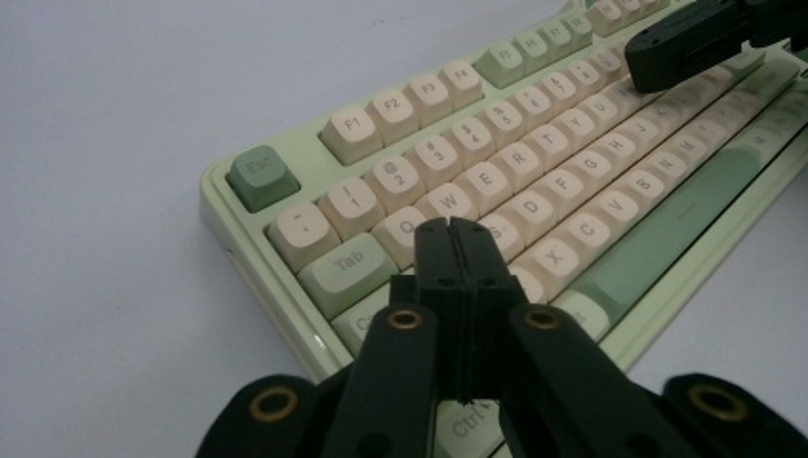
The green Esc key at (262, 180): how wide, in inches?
It's about 0.8 in across.
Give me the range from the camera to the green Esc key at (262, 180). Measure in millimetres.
About 136 mm.
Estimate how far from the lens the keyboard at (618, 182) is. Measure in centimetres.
It's 16.6 cm away.
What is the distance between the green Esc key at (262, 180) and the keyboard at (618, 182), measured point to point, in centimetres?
approx 13.6 cm
